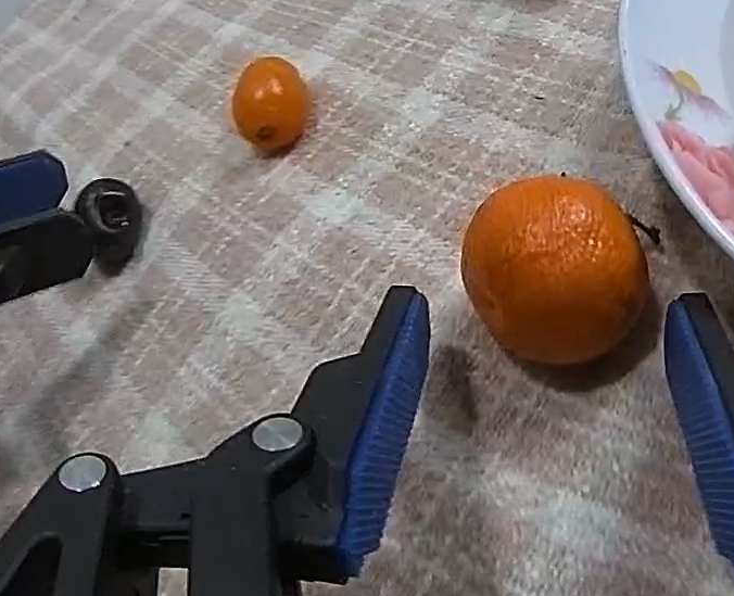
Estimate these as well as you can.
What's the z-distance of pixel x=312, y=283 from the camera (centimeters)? Approx. 16.9 cm.
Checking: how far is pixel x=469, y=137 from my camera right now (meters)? Approx. 0.174 m.
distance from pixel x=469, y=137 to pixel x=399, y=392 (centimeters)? Approx. 9.5 cm.
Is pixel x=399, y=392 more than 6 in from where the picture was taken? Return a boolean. False
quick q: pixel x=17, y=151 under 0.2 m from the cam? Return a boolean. False
